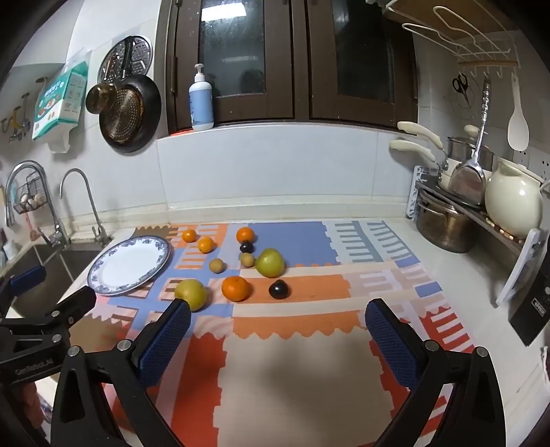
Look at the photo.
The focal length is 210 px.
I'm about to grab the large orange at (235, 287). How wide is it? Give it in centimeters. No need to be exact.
4 centimeters.
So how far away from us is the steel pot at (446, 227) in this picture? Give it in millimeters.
386 millimeters.
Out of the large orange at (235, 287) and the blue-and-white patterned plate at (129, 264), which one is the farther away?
The blue-and-white patterned plate.
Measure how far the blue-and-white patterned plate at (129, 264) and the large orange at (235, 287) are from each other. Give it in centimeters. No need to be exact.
28 centimeters.
